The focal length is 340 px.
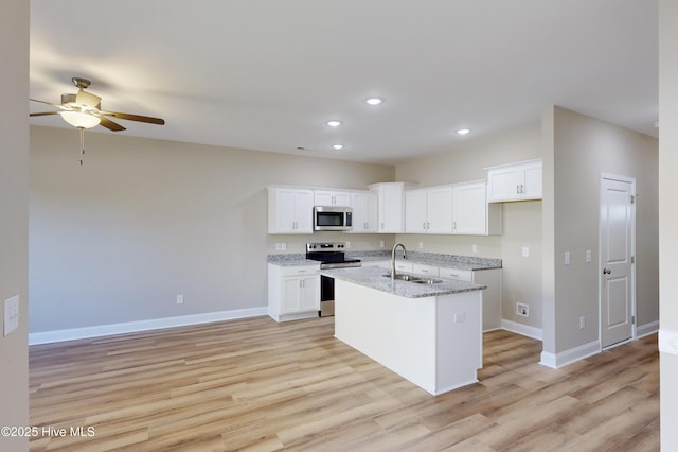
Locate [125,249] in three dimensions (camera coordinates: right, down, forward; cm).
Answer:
(-295, 33, 472)

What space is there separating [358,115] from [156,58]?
6.70 feet

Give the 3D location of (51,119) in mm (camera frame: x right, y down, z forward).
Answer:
(-3364, -1245, 3994)

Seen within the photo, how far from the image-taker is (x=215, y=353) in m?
3.94

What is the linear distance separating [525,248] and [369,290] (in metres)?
2.32

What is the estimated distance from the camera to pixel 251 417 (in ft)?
8.67

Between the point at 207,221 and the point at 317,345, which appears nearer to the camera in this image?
the point at 317,345

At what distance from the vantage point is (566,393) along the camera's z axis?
298cm

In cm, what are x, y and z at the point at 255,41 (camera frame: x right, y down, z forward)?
(-56, -125, 232)

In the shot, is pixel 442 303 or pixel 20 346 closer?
pixel 20 346

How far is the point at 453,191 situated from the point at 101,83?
456 cm

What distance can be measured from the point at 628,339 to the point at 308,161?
5249 millimetres

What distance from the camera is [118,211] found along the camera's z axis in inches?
185

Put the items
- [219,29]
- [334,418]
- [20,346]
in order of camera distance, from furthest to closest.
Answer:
[334,418] > [219,29] > [20,346]

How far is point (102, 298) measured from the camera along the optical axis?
4.59 m

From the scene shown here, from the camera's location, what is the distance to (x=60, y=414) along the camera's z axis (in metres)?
2.70

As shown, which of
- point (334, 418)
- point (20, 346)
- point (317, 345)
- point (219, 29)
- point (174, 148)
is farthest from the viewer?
point (174, 148)

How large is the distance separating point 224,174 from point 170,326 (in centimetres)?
239

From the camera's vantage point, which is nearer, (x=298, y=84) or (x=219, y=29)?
(x=219, y=29)

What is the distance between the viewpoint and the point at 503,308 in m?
4.89

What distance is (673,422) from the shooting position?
1633 millimetres

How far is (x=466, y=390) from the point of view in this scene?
3025 mm

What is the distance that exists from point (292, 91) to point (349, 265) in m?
3.31
